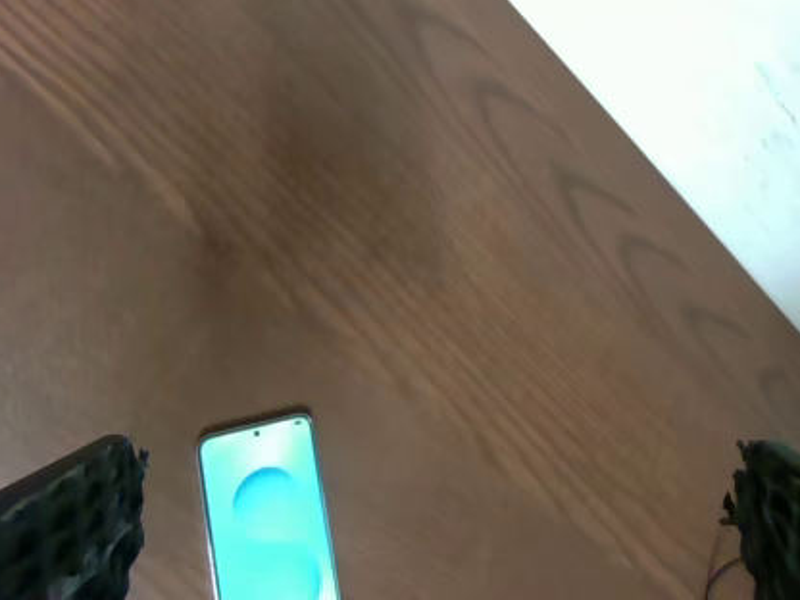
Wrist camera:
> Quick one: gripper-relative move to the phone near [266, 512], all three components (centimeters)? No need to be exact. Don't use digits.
Ten centimetres left, twenty-two centimetres down and nineteen centimetres forward.
